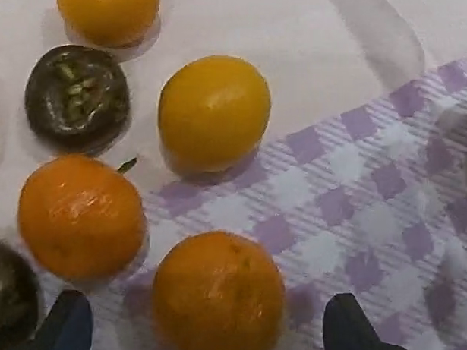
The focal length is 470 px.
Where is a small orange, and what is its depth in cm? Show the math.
Position in the image: (218, 289)
Edge pixels: (152, 291), (283, 310)
Span in pixels = sqrt((283 - 152)^2 + (310 - 291)^2) = 132 px
Physical span: about 3.8 cm
Distance from the camera = focal length * physical span / span in pixels = 470 * 3.8 / 132 = 13.5 cm
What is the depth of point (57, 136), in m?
0.152
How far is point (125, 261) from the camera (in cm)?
13.9
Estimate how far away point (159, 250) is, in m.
0.159
